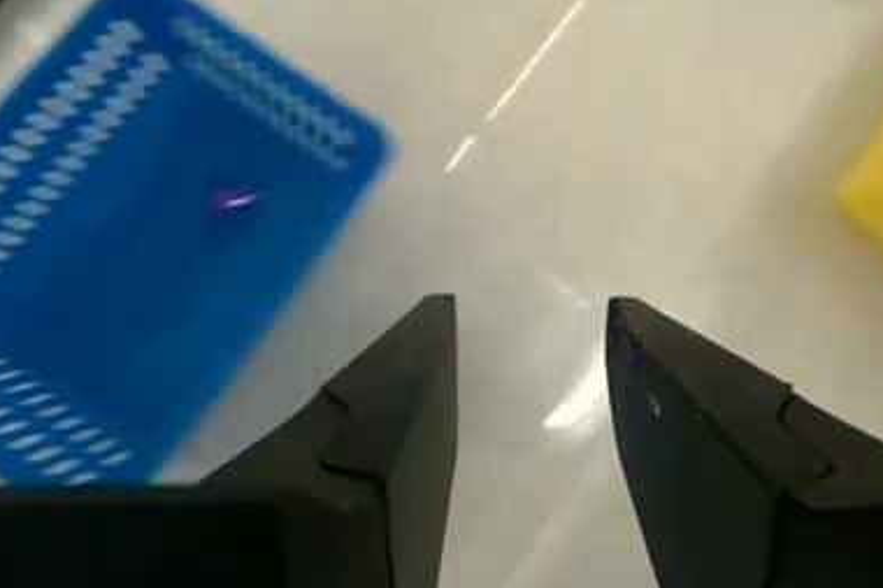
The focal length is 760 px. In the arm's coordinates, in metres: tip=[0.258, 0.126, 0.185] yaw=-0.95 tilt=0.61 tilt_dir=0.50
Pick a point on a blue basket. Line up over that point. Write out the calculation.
Blue basket: at (54, 307)
Spot straight below the gripper: (454, 374)
Error right in the picture ≈ -0.150 m
Error up in the picture ≈ 0.024 m
Picture right, in the arm's axes = (cos(yaw), sin(yaw)) = (cos(-0.95), sin(-0.95)) = (0.582, -0.813)
Picture up, in the arm's axes = (-sin(yaw), cos(yaw)) = (0.813, 0.582)
Move = error right × picture right + error up × picture up = -0.150 × (0.582, -0.813) + 0.024 × (0.813, 0.582) = (-0.068, 0.136) m
Target = tip + move = (0.258, 0.126) + (-0.068, 0.136) = (0.190, 0.262) m
Distance to move = √((-0.068)² + 0.136²) = 0.152 m
Already lined up (within 0.02 m)? 0.152 ≥ 0.02, so no
